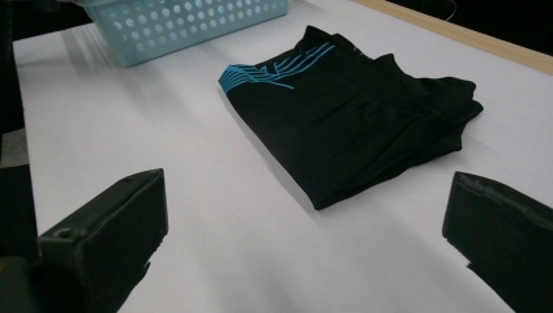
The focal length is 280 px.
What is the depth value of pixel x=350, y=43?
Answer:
Relative to the camera, pixel x=350, y=43 sits at a depth of 343 millimeters.
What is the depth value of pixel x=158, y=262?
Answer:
Relative to the camera, pixel x=158, y=262 sits at a depth of 192 millimeters.
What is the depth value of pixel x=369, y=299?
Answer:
Relative to the camera, pixel x=369, y=299 sits at a depth of 170 millimeters.
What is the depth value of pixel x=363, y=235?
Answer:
Relative to the camera, pixel x=363, y=235 sits at a depth of 198 millimeters.
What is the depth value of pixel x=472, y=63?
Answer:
Relative to the camera, pixel x=472, y=63 sits at a depth of 341 millimeters.
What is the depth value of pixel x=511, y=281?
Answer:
Relative to the camera, pixel x=511, y=281 sits at a depth of 69 millimeters.
